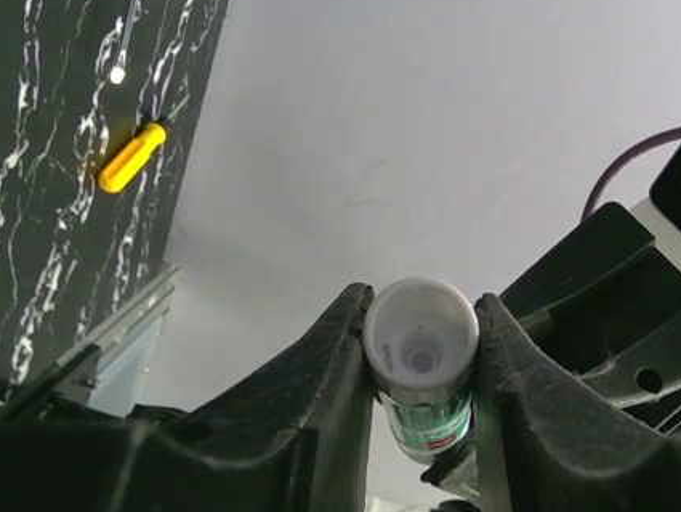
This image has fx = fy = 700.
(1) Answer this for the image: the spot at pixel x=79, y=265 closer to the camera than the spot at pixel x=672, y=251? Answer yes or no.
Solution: No.
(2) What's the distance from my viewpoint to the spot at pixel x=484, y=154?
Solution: Around 0.742 m.
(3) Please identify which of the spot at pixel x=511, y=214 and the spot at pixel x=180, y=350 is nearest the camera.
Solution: Closer: the spot at pixel x=511, y=214
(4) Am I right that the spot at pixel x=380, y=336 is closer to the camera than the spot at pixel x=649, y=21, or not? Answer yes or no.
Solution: Yes.
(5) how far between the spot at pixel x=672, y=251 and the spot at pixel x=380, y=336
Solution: ~0.176 m
